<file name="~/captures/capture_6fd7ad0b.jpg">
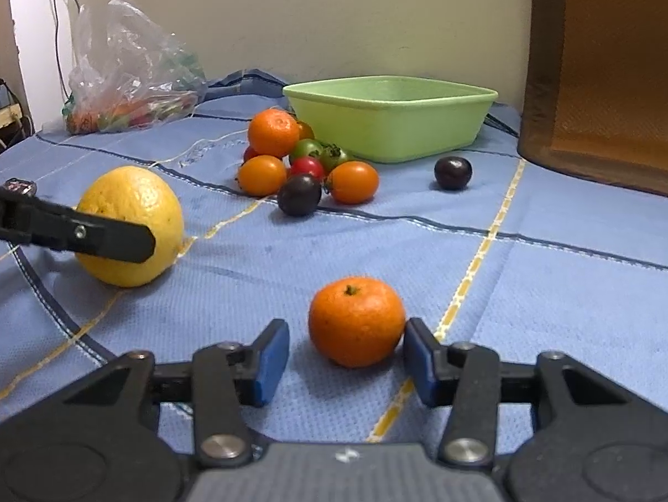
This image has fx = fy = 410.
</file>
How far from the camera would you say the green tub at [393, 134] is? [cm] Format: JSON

{"answer_cm": 31.0}

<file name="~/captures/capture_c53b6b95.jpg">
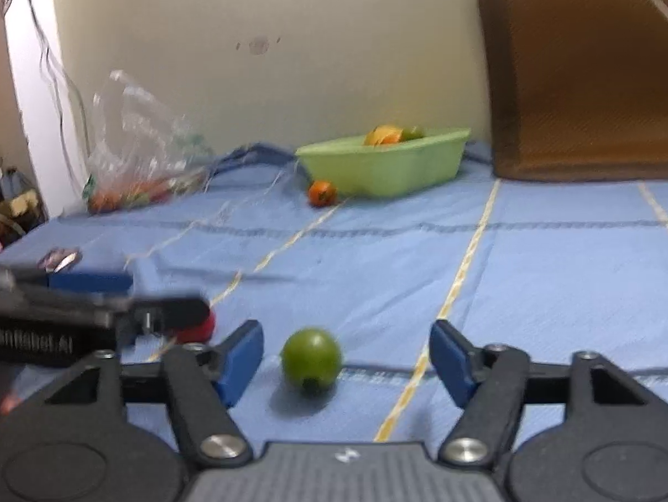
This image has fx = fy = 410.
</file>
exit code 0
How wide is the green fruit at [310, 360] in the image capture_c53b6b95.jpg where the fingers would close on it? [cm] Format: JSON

{"answer_cm": 2.8}

